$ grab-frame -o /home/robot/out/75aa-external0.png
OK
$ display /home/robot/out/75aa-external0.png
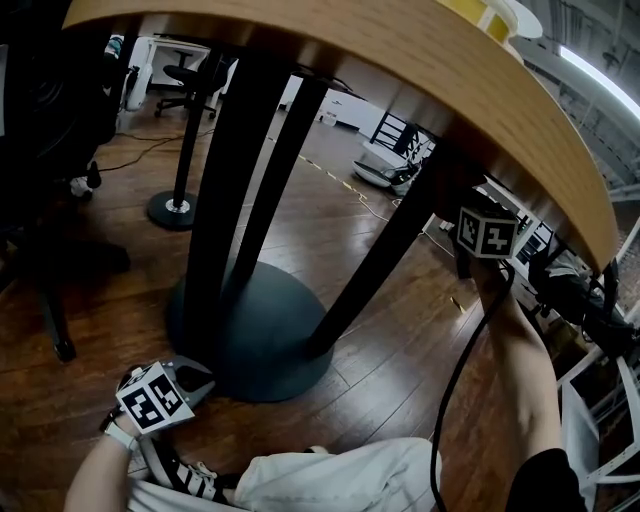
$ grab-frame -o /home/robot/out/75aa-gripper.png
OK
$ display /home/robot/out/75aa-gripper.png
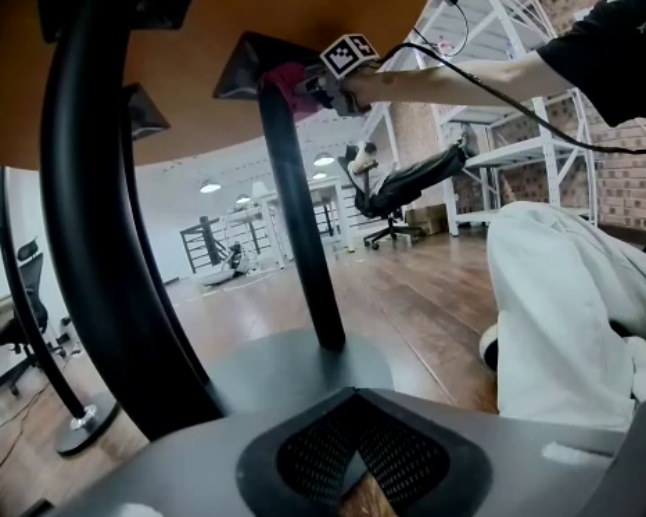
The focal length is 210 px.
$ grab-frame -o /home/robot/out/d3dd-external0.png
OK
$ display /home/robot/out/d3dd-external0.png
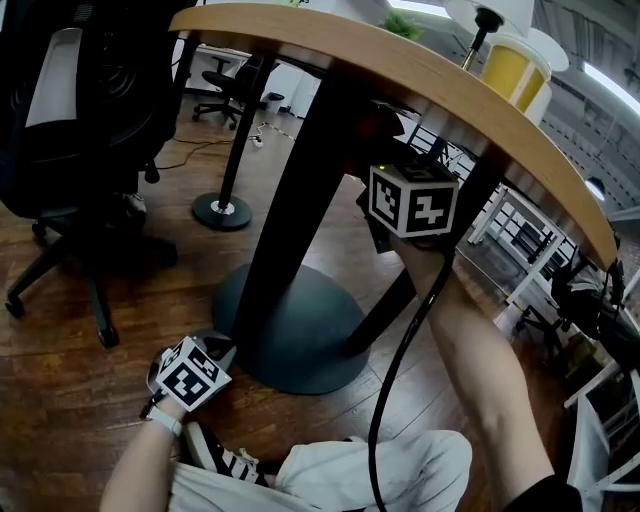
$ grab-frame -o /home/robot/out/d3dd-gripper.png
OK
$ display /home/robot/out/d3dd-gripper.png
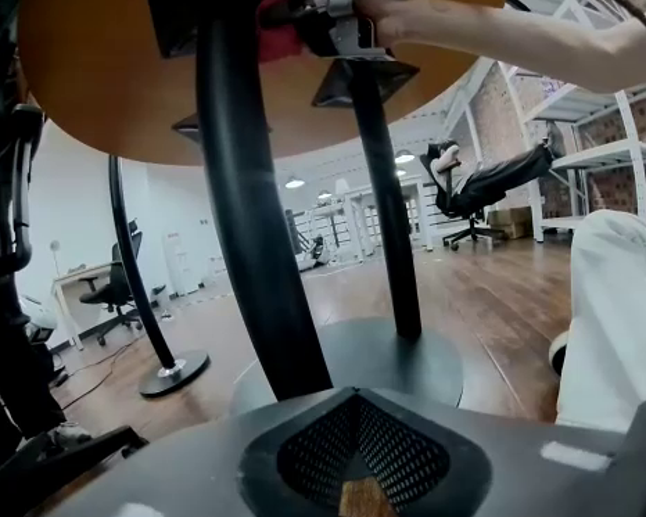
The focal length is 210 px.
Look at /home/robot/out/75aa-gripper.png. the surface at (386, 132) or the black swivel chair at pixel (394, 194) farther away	The surface at (386, 132)
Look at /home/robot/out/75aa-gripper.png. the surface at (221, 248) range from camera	3.9 m
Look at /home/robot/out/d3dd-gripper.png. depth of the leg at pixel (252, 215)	0.2 m
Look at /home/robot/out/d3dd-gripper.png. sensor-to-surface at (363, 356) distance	0.5 m
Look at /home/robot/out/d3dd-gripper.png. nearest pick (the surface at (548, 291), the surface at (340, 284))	The surface at (548, 291)
